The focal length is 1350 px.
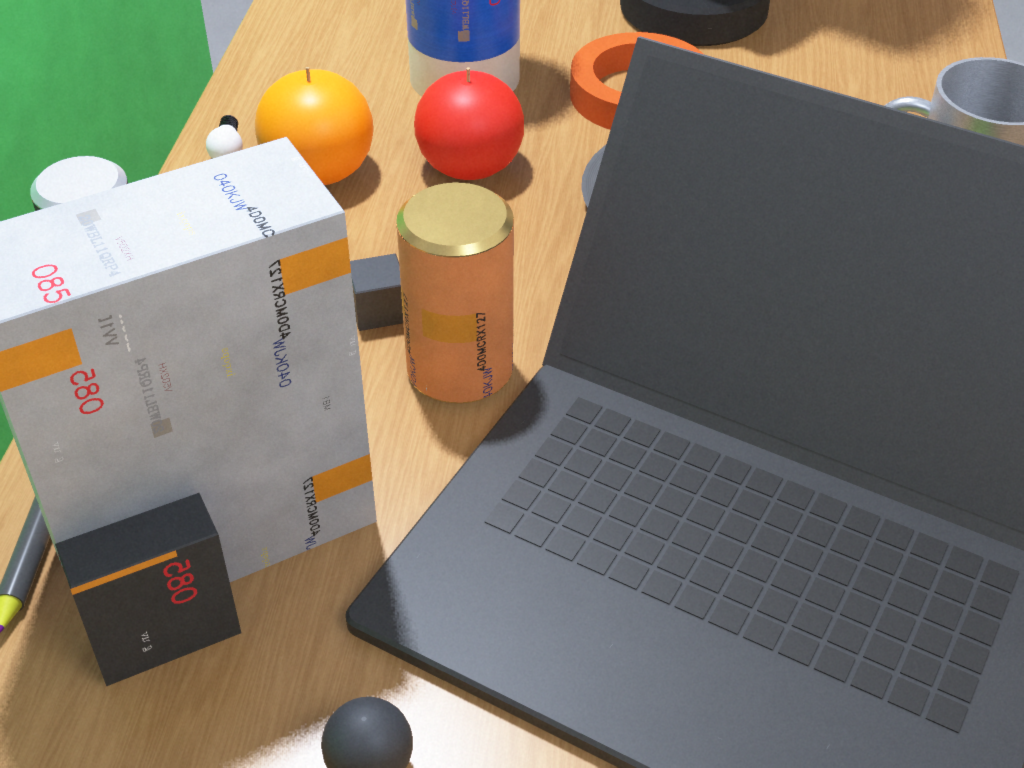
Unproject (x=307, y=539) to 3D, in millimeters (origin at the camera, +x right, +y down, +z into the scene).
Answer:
(-111, 84, 733)

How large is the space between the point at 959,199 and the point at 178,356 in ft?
1.348

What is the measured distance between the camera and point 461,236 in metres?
0.741

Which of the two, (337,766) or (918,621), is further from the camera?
(918,621)

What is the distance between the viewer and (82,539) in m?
0.640

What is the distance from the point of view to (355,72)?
1.089 m

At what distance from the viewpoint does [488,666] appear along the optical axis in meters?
0.672

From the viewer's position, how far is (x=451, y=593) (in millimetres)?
704

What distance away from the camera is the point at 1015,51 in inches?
113.22

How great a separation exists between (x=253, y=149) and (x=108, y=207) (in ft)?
0.243

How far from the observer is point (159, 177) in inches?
24.40

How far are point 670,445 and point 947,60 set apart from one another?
51.7cm

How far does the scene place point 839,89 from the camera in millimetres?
1074

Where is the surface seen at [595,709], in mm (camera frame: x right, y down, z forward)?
(41, 158, 655)

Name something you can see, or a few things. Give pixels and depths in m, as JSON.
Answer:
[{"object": "block", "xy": [377, 291], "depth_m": 0.848}, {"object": "bulb", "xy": [224, 138], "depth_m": 0.980}]

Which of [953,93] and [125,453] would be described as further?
[953,93]

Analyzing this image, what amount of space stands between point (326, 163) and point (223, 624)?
1.222ft

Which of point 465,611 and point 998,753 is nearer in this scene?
point 998,753
